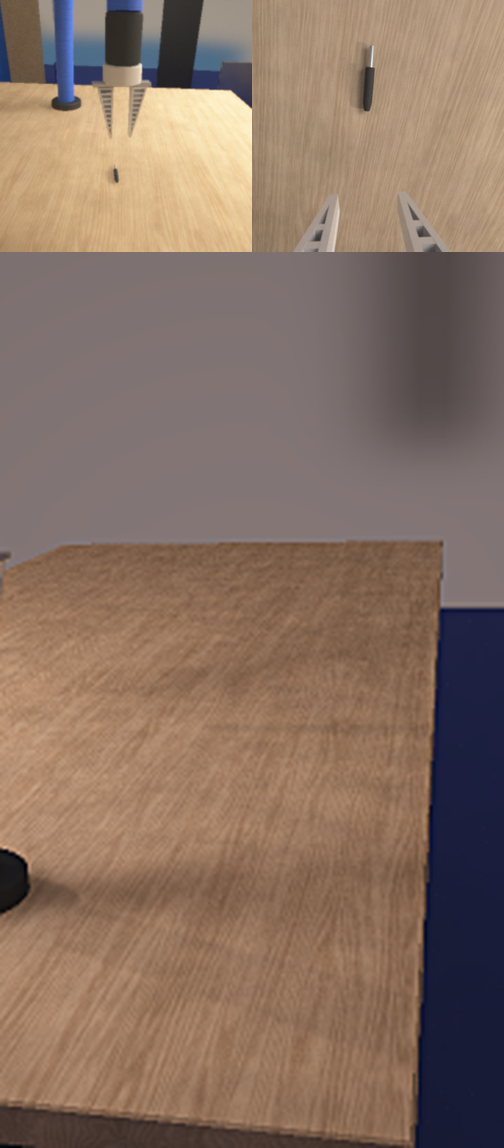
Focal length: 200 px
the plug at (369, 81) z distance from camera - 174 mm.
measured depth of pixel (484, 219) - 244 mm.
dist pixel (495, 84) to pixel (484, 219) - 157 mm.
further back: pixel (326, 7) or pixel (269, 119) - Pixel (269, 119).
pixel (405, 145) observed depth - 205 mm.
